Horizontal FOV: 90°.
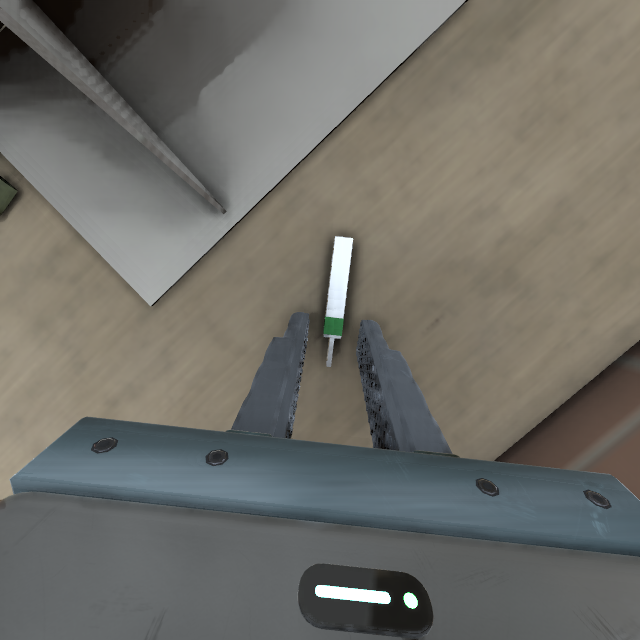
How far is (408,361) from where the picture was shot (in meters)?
0.233

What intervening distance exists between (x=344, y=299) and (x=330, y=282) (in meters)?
0.015

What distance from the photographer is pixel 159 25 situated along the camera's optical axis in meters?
0.206

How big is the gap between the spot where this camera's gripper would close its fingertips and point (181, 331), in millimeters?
111

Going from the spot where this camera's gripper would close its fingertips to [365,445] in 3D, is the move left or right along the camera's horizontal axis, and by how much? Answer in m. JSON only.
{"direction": "right", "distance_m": 0.026}

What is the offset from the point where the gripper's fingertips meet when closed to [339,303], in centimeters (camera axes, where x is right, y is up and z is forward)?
(0.4, 2.0, 0.4)

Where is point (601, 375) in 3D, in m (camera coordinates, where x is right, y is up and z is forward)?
(0.211, -0.042, 0.239)

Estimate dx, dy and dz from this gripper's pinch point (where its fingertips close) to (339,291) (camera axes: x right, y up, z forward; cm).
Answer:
(0.4, 2.8, 0.3)

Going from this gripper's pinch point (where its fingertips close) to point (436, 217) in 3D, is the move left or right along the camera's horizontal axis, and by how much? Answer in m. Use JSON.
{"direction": "right", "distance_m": 0.072}

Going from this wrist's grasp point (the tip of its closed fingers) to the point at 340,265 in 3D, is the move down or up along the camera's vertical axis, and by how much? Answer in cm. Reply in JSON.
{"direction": "up", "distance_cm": 4.4}

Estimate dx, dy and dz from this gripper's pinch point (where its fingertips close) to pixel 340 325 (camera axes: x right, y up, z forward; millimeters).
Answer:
(5, 5, 6)

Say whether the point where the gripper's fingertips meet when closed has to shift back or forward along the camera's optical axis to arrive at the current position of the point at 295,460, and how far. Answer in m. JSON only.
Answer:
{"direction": "back", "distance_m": 0.138}

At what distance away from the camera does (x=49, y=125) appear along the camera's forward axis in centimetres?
21.3

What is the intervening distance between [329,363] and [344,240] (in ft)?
0.270

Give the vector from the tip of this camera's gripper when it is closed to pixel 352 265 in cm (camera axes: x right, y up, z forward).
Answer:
(1.4, 4.7, 1.7)

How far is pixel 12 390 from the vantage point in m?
0.236

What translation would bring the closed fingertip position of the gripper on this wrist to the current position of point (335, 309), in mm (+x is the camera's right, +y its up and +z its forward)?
(2, 16, 5)

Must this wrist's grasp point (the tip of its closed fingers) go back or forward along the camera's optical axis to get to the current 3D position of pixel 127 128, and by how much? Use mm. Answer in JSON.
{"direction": "back", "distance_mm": 72}

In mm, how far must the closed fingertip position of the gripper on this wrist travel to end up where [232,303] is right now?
77
